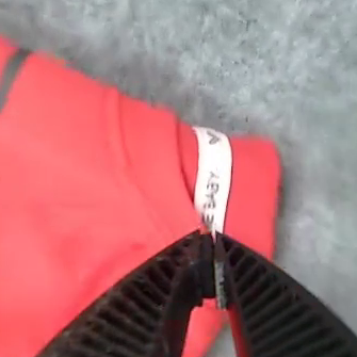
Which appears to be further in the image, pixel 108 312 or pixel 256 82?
pixel 256 82

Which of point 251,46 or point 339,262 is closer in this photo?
point 251,46

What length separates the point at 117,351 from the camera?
0.297 ft

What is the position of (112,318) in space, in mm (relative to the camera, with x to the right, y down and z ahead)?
(-13, 29, 99)

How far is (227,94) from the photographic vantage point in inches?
6.25

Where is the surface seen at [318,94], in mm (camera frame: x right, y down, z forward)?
(46, -28, 156)

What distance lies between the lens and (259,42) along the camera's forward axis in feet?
0.500

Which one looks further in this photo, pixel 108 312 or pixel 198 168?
pixel 198 168

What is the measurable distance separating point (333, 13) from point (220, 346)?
130 millimetres

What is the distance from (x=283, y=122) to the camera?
0.160 m

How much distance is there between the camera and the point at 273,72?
15.5cm

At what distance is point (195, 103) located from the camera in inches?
6.33

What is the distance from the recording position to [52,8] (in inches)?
6.07

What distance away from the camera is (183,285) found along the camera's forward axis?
0.113 m

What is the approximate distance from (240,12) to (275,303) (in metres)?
0.092

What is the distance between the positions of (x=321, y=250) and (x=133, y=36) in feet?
0.325

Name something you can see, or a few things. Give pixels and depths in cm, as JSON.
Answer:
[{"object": "white label", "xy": [212, 180], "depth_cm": 15.4}]
